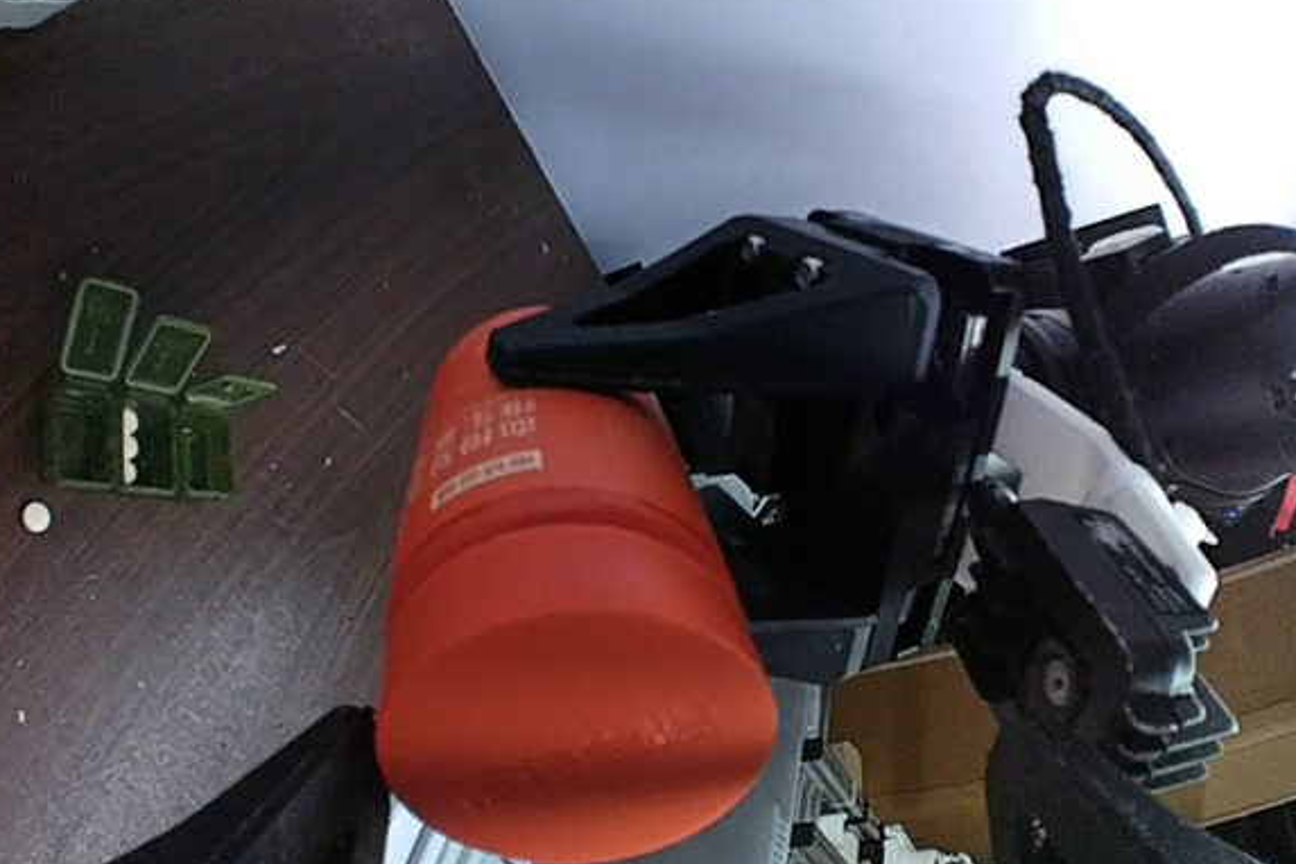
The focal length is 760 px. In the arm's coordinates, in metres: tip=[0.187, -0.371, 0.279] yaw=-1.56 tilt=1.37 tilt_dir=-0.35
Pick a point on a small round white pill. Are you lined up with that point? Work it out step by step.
Small round white pill: pixel (37, 516)
Going straight down, the gripper lands at: (691, 764)
Error right in the image ≈ -0.048 m
Error up in the image ≈ 0.079 m
Image right, in the arm's axes = (cos(yaw), sin(yaw)) = (cos(-1.56), sin(-1.56)) = (0.011, -1.000)
Image up, in the arm's axes = (-sin(yaw), cos(yaw)) = (1.000, 0.011)
Move = error right · image right + error up · image up = -0.048 · (0.011, -1.000) + 0.079 · (1.000, 0.011) = (0.078, 0.049) m
Target = tip + move = (0.187, -0.371) + (0.078, 0.049) = (0.265, -0.322) m
Distance to move = √(0.078² + 0.049²) = 0.092 m
Lined up (within 0.02 m)? 0.092 ≥ 0.02, so no
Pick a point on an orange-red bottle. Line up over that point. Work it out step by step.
Orange-red bottle: pixel (580, 713)
Going straight down, the gripper lands at: (691, 764)
Error right in the image ≈ -0.022 m
Error up in the image ≈ 0.002 m
Image right, in the arm's axes = (cos(yaw), sin(yaw)) = (cos(-1.56), sin(-1.56)) = (0.011, -1.000)
Image up, in the arm's axes = (-sin(yaw), cos(yaw)) = (1.000, 0.011)
Move = error right · image right + error up · image up = -0.022 · (0.011, -1.000) + 0.002 · (1.000, 0.011) = (0.002, 0.022) m
Target = tip + move = (0.187, -0.371) + (0.002, 0.022) = (0.189, -0.349) m
Distance to move = √(0.002² + 0.022²) = 0.022 m
Already lined up (within 0.02 m)? 0.022 ≥ 0.02, so no
